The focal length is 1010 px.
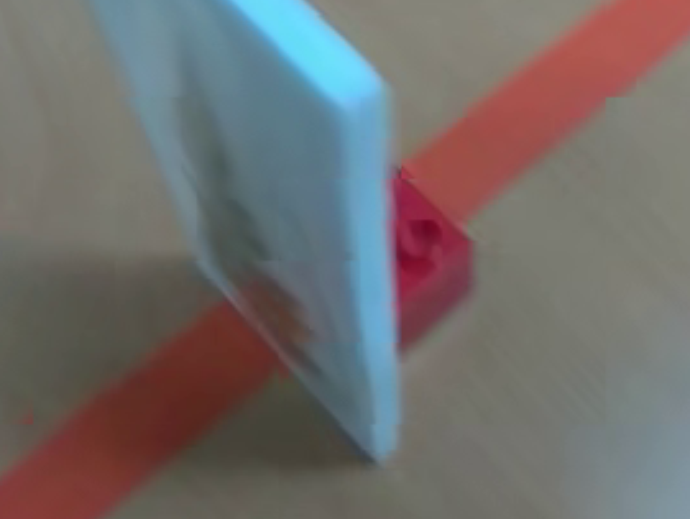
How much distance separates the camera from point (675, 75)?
0.732 ft

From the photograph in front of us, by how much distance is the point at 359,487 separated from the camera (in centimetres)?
19.5

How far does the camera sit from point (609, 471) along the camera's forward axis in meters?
0.19

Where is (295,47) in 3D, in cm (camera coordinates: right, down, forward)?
(-0.4, -2.0, 9.3)

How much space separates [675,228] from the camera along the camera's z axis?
0.21 metres

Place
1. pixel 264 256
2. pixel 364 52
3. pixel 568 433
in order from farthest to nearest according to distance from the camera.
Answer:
pixel 364 52, pixel 568 433, pixel 264 256

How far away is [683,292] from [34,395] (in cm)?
13.5

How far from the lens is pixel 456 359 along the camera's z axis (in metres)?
0.20

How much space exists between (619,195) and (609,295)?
0.93 inches

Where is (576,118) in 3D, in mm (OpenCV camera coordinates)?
(53, -32, 222)

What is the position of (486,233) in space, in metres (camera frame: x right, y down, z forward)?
(0.031, -0.006, 0.212)

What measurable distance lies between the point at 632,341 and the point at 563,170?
4.2 centimetres

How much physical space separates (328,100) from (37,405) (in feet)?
0.47

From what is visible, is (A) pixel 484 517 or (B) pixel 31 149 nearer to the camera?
(A) pixel 484 517

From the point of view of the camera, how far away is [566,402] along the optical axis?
19.4 centimetres

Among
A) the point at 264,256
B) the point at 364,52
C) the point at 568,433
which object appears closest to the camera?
the point at 264,256

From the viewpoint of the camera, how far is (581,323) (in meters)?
0.20

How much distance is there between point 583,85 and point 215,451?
4.50 inches

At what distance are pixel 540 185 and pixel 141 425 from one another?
0.10m

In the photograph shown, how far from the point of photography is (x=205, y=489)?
7.88 inches

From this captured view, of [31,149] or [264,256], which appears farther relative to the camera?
[31,149]

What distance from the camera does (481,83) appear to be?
0.757ft

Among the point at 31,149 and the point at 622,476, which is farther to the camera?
the point at 31,149
